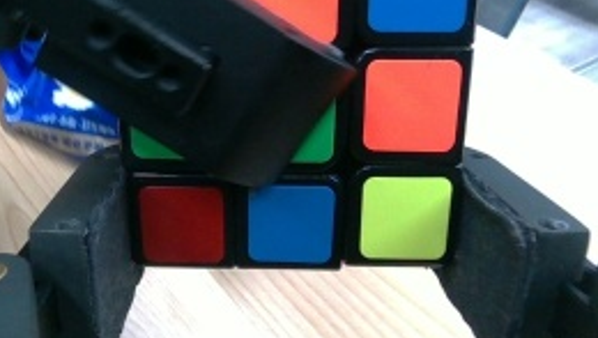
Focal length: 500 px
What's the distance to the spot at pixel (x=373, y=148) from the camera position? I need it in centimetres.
8.3
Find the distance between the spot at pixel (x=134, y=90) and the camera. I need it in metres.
0.063
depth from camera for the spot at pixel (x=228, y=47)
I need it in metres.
0.063
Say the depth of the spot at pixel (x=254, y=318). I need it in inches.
7.8
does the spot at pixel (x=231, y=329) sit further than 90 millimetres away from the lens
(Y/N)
Y.
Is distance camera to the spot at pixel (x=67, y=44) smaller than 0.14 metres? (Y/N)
Y.
